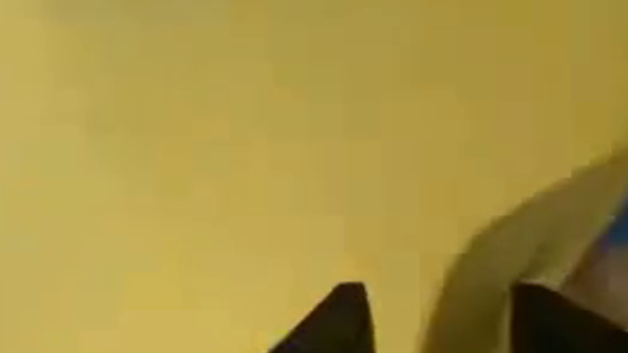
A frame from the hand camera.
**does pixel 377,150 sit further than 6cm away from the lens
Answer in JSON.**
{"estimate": true}

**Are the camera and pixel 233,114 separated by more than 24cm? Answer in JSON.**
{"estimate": false}

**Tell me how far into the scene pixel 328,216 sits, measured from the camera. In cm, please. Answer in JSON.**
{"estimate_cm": 16.3}

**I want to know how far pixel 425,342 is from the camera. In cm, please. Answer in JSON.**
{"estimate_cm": 14.7}

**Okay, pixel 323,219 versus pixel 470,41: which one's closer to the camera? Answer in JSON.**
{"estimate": "pixel 470,41"}

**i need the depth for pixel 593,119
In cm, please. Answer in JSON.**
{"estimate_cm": 12.0}

